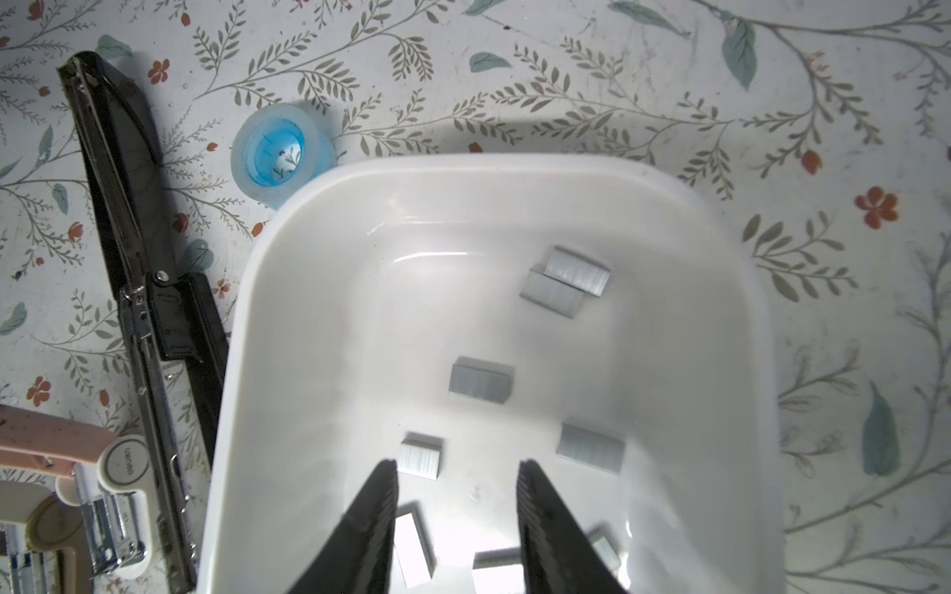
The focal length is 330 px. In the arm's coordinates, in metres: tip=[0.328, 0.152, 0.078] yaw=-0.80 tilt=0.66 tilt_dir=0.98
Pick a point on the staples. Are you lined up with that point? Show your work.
Staples: pixel (481, 379)
Spot straight below the gripper: (476, 427)
Error right in the picture ≈ 0.003 m
Error up in the picture ≈ 0.021 m
Picture right, in the arm's axes = (cos(yaw), sin(yaw)) = (cos(-0.80), sin(-0.80)) = (0.697, -0.717)
Picture up, in the arm's axes = (-sin(yaw), cos(yaw)) = (0.717, 0.697)
Move = error right * picture right + error up * picture up = 0.003 * (0.697, -0.717) + 0.021 * (0.717, 0.697) = (0.017, 0.012) m
Target = tip + move = (0.328, 0.152) + (0.017, 0.012) = (0.345, 0.164) m
Length of the move = sqrt(0.017^2 + 0.012^2) = 0.021 m
Lined up (within 0.02 m)? 0.021 >= 0.02, so no
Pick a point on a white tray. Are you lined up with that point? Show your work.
White tray: pixel (288, 257)
Spot straight below the gripper: (476, 427)
Error right in the picture ≈ -0.066 m
Error up in the picture ≈ 0.067 m
Picture right, in the arm's axes = (cos(yaw), sin(yaw)) = (cos(-0.80), sin(-0.80)) = (0.697, -0.717)
Picture up, in the arm's axes = (-sin(yaw), cos(yaw)) = (0.717, 0.697)
Move = error right * picture right + error up * picture up = -0.066 * (0.697, -0.717) + 0.067 * (0.717, 0.697) = (0.002, 0.094) m
Target = tip + move = (0.328, 0.152) + (0.002, 0.094) = (0.330, 0.246) m
Length of the move = sqrt(0.002^2 + 0.094^2) = 0.094 m
Lined up (within 0.02 m)? 0.094 >= 0.02, so no
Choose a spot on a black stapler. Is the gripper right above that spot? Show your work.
Black stapler: pixel (134, 216)
Spot straight below the gripper: (476, 427)
Error right in the picture ≈ -0.178 m
Error up in the picture ≈ 0.101 m
Picture right, in the arm's axes = (cos(yaw), sin(yaw)) = (cos(-0.80), sin(-0.80)) = (0.697, -0.717)
Picture up, in the arm's axes = (-sin(yaw), cos(yaw)) = (0.717, 0.697)
Move = error right * picture right + error up * picture up = -0.178 * (0.697, -0.717) + 0.101 * (0.717, 0.697) = (-0.052, 0.198) m
Target = tip + move = (0.328, 0.152) + (-0.052, 0.198) = (0.276, 0.350) m
Length of the move = sqrt((-0.052)^2 + 0.198^2) = 0.205 m
Lined up (within 0.02 m)? 0.205 >= 0.02, so no
